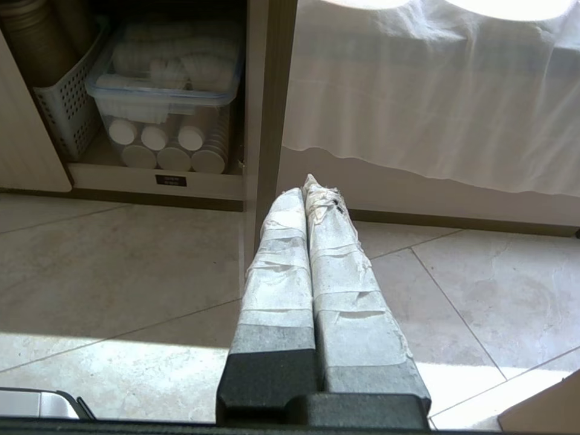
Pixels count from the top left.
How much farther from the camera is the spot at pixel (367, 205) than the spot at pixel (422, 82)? The spot at pixel (367, 205) is 25.5cm farther back.
